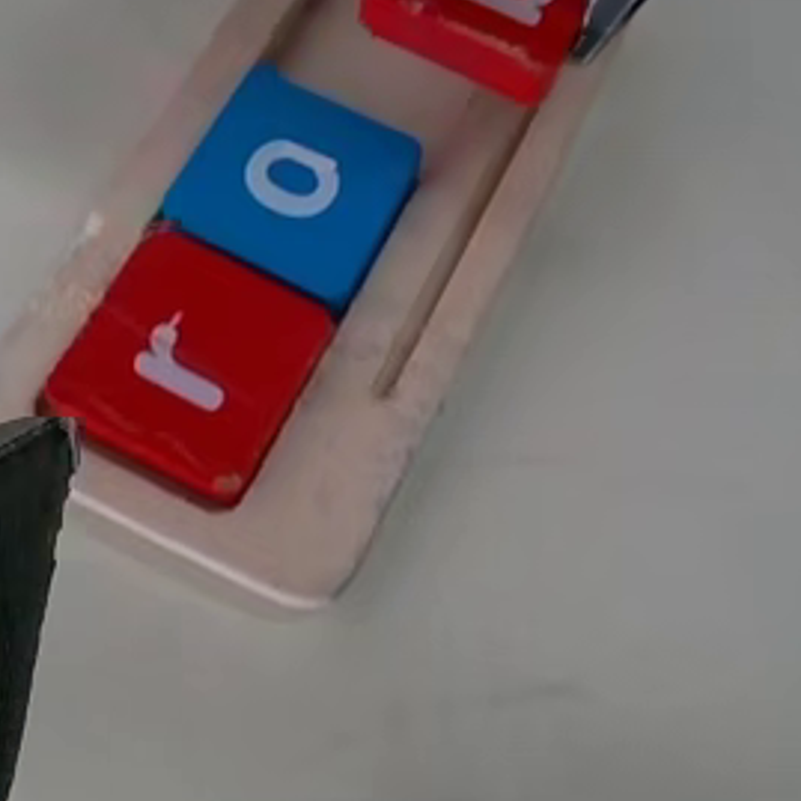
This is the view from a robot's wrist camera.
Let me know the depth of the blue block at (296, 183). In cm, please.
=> 18.3 centimeters
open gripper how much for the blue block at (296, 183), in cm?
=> 3.2 centimeters
